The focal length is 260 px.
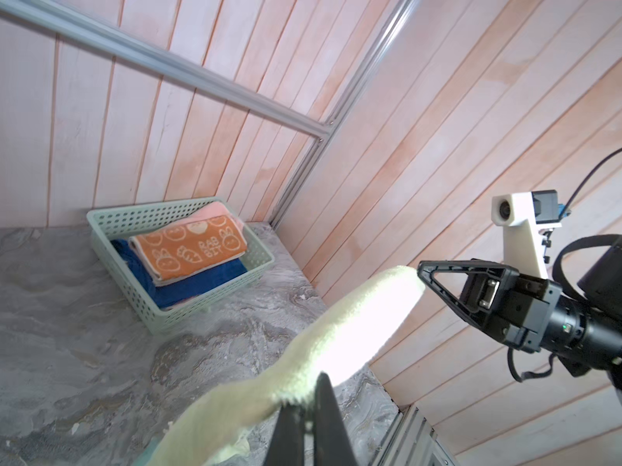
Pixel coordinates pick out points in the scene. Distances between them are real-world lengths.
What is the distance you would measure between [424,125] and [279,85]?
394 millimetres

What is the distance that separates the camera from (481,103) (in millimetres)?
635

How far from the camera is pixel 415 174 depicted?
0.73 metres

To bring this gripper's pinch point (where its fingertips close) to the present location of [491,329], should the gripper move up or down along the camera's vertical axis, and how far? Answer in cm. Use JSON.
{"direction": "down", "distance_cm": 3.5}

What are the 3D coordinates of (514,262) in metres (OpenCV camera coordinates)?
(0.219, 0.030, 0.282)

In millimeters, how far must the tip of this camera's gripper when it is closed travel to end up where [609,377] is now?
357

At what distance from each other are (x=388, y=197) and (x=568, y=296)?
0.53 m

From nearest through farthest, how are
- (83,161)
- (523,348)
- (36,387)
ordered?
1. (523,348)
2. (36,387)
3. (83,161)

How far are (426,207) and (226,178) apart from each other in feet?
1.86

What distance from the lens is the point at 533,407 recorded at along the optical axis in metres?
0.60

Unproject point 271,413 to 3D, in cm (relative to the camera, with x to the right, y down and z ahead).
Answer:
(-1.3, 5.5, 8.4)

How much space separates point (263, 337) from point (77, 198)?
47.9cm

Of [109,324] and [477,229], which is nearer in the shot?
[109,324]

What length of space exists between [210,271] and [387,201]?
0.52 meters

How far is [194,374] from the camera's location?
0.48m

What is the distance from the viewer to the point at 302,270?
978mm

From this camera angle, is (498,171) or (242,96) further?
(498,171)

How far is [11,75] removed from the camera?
0.37 metres

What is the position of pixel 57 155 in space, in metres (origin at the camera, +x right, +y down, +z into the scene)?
(-0.451, -0.130, 0.466)

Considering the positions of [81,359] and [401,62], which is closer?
[81,359]

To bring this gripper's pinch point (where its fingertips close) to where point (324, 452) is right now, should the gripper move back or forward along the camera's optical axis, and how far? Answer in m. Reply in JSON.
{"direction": "back", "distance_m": 0.032}

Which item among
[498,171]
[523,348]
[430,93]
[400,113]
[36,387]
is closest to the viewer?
[523,348]

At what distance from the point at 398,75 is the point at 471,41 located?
0.573ft

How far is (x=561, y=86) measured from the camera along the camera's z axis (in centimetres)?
55.6

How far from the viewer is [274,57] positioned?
0.60 m

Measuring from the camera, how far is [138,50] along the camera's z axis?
1.370 ft

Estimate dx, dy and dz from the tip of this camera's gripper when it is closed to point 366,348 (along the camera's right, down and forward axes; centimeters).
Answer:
(2.7, -0.2, 3.0)
